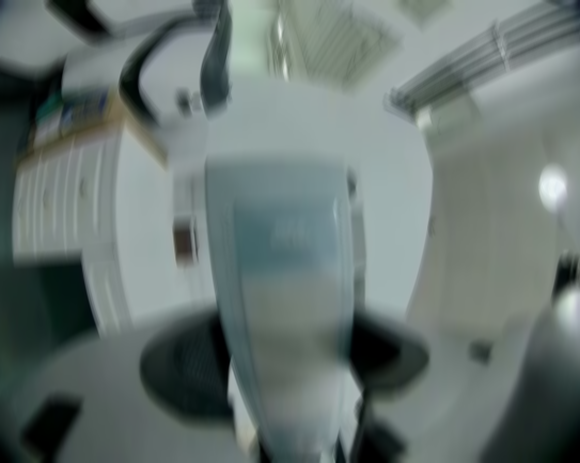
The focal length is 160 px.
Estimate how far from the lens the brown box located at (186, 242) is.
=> 75.3 cm.
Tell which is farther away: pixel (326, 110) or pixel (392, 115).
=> Pixel (392, 115).
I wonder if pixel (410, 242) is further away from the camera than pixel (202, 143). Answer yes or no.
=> Yes.
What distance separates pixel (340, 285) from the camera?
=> 8.3 cm.
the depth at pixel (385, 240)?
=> 139.7 cm.
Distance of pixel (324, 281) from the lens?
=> 8.1 cm.
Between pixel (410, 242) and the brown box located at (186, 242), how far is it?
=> 205.5 cm.
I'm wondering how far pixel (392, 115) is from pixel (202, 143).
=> 213.3 cm.
